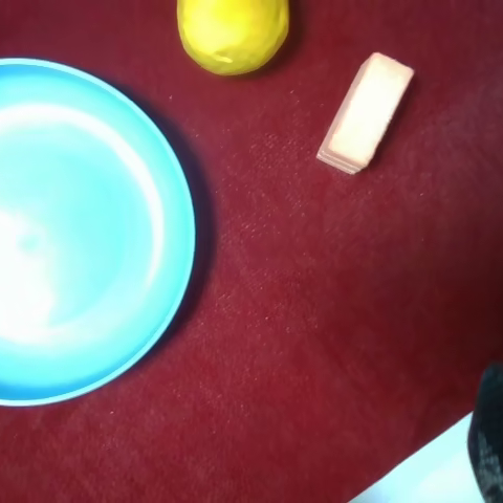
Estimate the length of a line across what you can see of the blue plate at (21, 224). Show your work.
Real span ~ 20.8 cm
Opposite edges: (22, 59), (22, 406)
Span in pixels = 406 - 59 = 347 px
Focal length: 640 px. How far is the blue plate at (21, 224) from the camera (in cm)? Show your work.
Distance from the camera = focal length * real span / span in pixels = 640 * 20.8 / 347 = 38.4 cm
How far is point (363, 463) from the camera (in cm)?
41.5
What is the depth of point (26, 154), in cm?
41.3
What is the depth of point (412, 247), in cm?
41.5
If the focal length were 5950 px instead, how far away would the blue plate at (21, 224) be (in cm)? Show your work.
Distance from the camera = focal length * real span / span in pixels = 5950 * 20.8 / 347 = 356.7 cm
